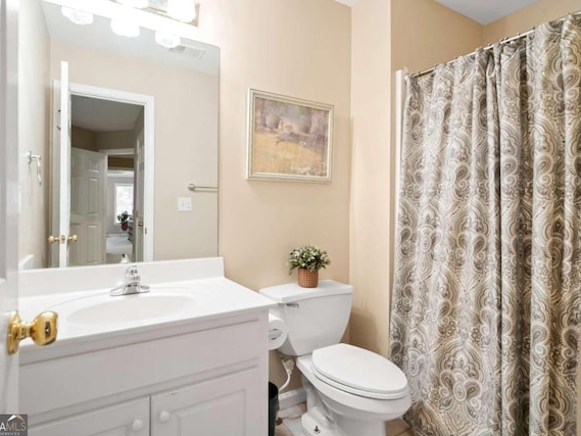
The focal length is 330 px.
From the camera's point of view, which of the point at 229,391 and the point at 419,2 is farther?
the point at 419,2

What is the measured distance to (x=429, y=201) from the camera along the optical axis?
5.56ft

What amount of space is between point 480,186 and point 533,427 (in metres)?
0.96

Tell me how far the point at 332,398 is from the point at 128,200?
128cm

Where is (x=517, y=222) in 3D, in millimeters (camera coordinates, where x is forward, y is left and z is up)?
(1349, -923, -17)

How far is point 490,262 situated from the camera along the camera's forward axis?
4.66 ft

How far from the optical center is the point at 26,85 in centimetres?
119

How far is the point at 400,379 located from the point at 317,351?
0.41m

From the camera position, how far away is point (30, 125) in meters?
1.23

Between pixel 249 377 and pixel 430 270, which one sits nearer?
pixel 249 377

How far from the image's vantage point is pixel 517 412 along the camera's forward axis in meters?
1.34

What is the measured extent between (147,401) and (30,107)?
1.14m

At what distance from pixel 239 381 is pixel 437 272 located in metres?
1.07

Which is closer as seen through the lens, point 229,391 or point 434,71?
point 229,391

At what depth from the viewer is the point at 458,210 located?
157 cm

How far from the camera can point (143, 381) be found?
1028mm

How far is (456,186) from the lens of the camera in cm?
156

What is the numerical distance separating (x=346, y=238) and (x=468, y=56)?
3.87 ft

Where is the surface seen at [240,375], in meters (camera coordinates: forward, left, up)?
(1.20, 0.18, -0.57)

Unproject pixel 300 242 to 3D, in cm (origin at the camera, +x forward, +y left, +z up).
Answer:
(198, -6, -15)

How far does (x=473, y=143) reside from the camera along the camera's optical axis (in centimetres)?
150

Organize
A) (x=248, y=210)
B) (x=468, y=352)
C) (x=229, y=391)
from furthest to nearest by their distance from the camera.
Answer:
(x=248, y=210), (x=468, y=352), (x=229, y=391)

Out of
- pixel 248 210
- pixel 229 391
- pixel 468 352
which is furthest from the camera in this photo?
pixel 248 210
